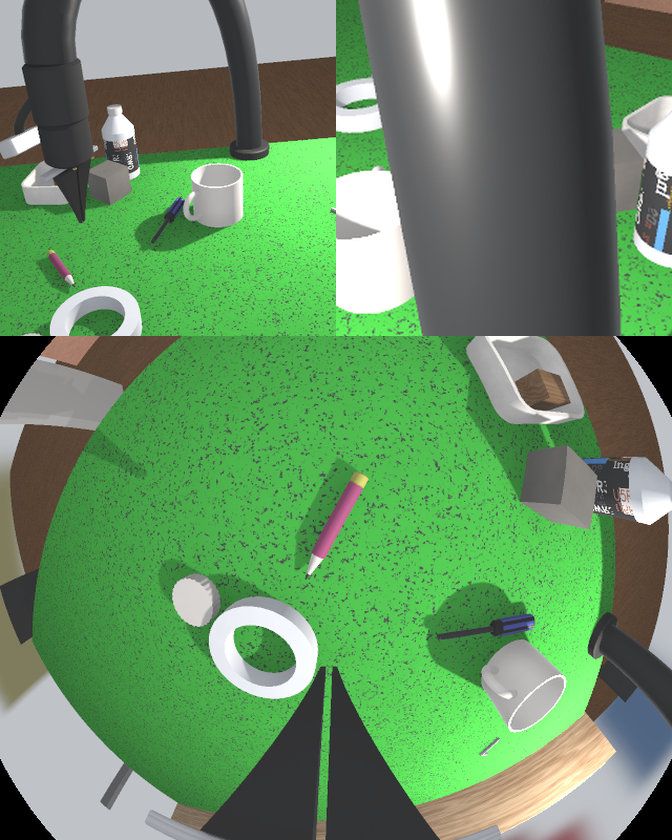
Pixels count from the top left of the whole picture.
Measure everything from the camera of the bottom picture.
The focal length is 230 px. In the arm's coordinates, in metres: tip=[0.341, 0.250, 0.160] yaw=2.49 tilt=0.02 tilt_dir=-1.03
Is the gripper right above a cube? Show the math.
Cube: pixel (560, 486)
Going straight down, the gripper lands at: (335, 594)
Offset right in the image ≈ 0.190 m
Offset up in the image ≈ 0.124 m
Image right, in the arm's axes = (cos(yaw), sin(yaw)) = (cos(2.49), sin(2.49)) = (-0.795, 0.606)
Image up, in the arm's axes = (-sin(yaw), cos(yaw)) = (-0.606, -0.795)
Move = offset right × image right + offset up × image up = 0.190 × (-0.795, 0.606) + 0.124 × (-0.606, -0.795) = (-0.226, 0.017) m
New position = tip + move = (0.341, 0.250) + (-0.226, 0.017) = (0.115, 0.267) m
Length of the move = √((-0.226)² + 0.017²) = 0.227 m
Lined up (within 0.02 m)? 0.227 ≥ 0.02, so no
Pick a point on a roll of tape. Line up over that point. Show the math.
Roll of tape: pixel (277, 621)
Going straight down, the gripper lands at: (335, 594)
Offset right in the image ≈ -0.050 m
Offset up in the image ≈ -0.019 m
Image right, in the arm's axes = (cos(yaw), sin(yaw)) = (cos(2.49), sin(2.49)) = (-0.795, 0.606)
Image up, in the arm's axes = (-sin(yaw), cos(yaw)) = (-0.606, -0.795)
Move = offset right × image right + offset up × image up = -0.050 × (-0.795, 0.606) + (-0.019) × (-0.606, -0.795) = (0.051, -0.015) m
New position = tip + move = (0.341, 0.250) + (0.051, -0.015) = (0.392, 0.235) m
Length of the move = √(0.051² + (-0.015)²) = 0.053 m
Lined up already (within 0.02 m)? 0.053 ≥ 0.02, so no
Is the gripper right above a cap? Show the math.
Cap: pixel (196, 599)
Going straight down, the gripper lands at: (335, 594)
Offset right in the image ≈ -0.138 m
Offset up in the image ≈ -0.006 m
Image right, in the arm's axes = (cos(yaw), sin(yaw)) = (cos(2.49), sin(2.49)) = (-0.795, 0.606)
Image up, in the arm's axes = (-sin(yaw), cos(yaw)) = (-0.606, -0.795)
Move = offset right × image right + offset up × image up = -0.138 × (-0.795, 0.606) + (-0.006) × (-0.606, -0.795) = (0.113, -0.079) m
New position = tip + move = (0.341, 0.250) + (0.113, -0.079) = (0.454, 0.171) m
Length of the move = √(0.113² + (-0.079)²) = 0.138 m
Lined up (within 0.02 m)? 0.138 ≥ 0.02, so no
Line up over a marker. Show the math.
Marker: pixel (336, 520)
Going straight down, the gripper lands at: (335, 594)
Offset right in the image ≈ -0.001 m
Offset up in the image ≈ 0.069 m
Image right, in the arm's axes = (cos(yaw), sin(yaw)) = (cos(2.49), sin(2.49)) = (-0.795, 0.606)
Image up, in the arm's axes = (-sin(yaw), cos(yaw)) = (-0.606, -0.795)
Move = offset right × image right + offset up × image up = -0.001 × (-0.795, 0.606) + 0.069 × (-0.606, -0.795) = (-0.041, -0.055) m
New position = tip + move = (0.341, 0.250) + (-0.041, -0.055) = (0.300, 0.195) m
Length of the move = √((-0.041)² + (-0.055)²) = 0.069 m
Lined up already (within 0.02 m)? 0.069 ≥ 0.02, so no
